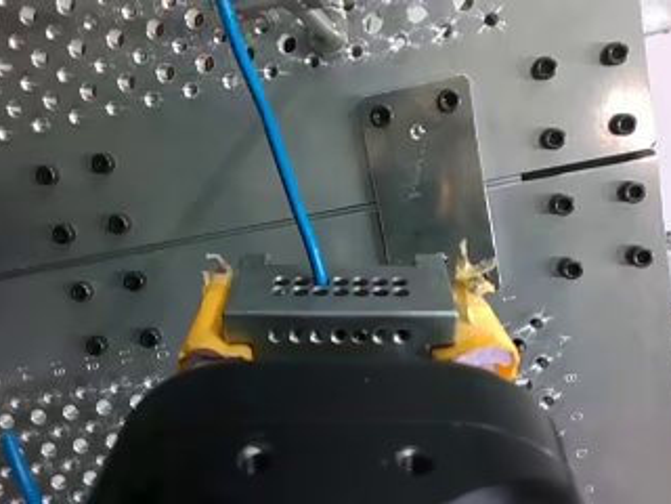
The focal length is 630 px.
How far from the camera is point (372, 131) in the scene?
31.6 cm

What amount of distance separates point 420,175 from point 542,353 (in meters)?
0.112

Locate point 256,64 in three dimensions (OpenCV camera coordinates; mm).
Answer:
(-39, -94, 319)

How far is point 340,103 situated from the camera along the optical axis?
31.8 cm

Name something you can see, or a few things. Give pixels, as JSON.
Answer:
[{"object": "blue cable", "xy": [273, 135]}, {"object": "grey metal connector", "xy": [336, 301]}]

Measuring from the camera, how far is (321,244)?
13.06 inches

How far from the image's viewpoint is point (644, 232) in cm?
30.7

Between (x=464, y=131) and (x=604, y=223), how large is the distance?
8.3cm

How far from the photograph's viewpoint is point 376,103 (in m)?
0.312

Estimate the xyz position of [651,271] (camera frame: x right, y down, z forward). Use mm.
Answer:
(155, 10, 310)

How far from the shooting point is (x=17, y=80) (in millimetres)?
339

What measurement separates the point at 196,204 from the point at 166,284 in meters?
0.045

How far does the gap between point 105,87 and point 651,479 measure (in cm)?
35.1

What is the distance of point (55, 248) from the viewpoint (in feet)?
1.103

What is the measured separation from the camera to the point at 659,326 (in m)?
0.314
